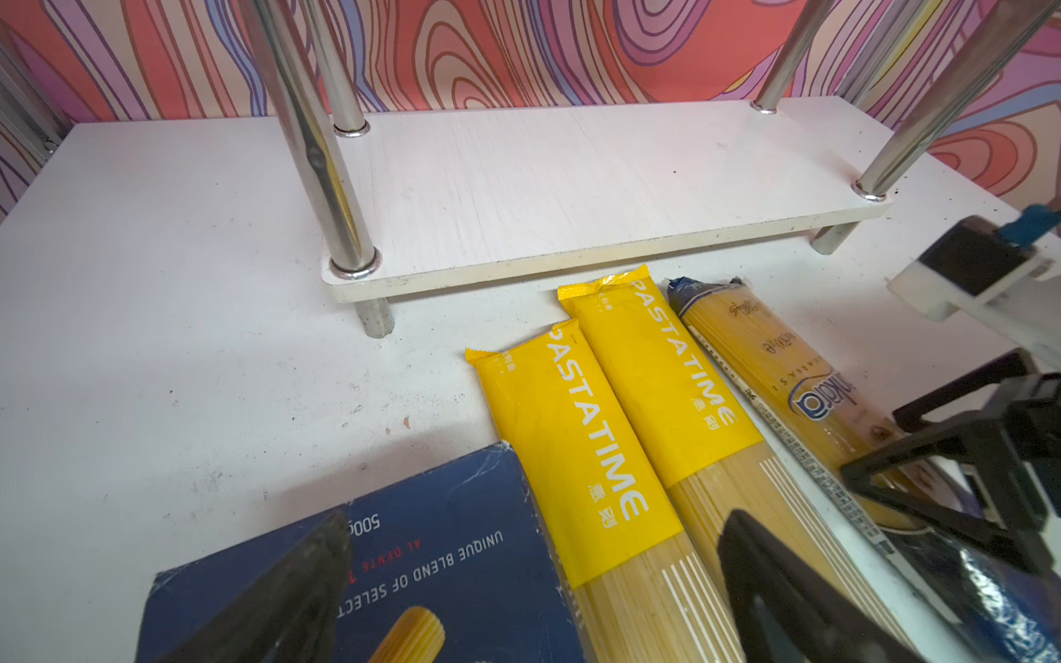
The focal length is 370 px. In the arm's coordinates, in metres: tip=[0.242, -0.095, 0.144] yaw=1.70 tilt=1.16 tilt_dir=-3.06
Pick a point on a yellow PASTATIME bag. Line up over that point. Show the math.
Yellow PASTATIME bag: pixel (609, 514)
Spot straight below the gripper: (512, 578)
Error right in the picture ≈ 0.056 m
Error up in the picture ≈ 0.033 m
Picture right, in the arm's axes = (cos(yaw), sin(yaw)) = (cos(1.70), sin(1.70)) = (-0.129, 0.992)
Picture up, in the arm's axes = (-sin(yaw), cos(yaw)) = (-0.992, -0.129)
Move = error right × picture right + error up × picture up = 0.056 × (-0.129, 0.992) + 0.033 × (-0.992, -0.129) = (-0.040, 0.051) m
New position = tip + move = (0.242, -0.095) + (-0.040, 0.051) = (0.202, -0.044) m
Distance to move = √((-0.040)² + 0.051²) = 0.065 m
Lined up to begin with (within 0.02 m)? 0.065 ≥ 0.02, so no
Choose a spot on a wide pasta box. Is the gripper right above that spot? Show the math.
Wide pasta box: pixel (455, 581)
Spot straight below the gripper: (512, 578)
Error right in the picture ≈ -0.022 m
Error up in the picture ≈ -0.001 m
Picture right, in the arm's axes = (cos(yaw), sin(yaw)) = (cos(1.70), sin(1.70)) = (-0.129, 0.992)
Picture up, in the arm's axes = (-sin(yaw), cos(yaw)) = (-0.992, -0.129)
Move = error right × picture right + error up × picture up = -0.022 × (-0.129, 0.992) + (-0.001) × (-0.992, -0.129) = (0.004, -0.022) m
New position = tip + move = (0.242, -0.095) + (0.004, -0.022) = (0.246, -0.117) m
Distance to move = √(0.004² + (-0.022)²) = 0.022 m
Lined up (within 0.02 m)? 0.022 ≥ 0.02, so no
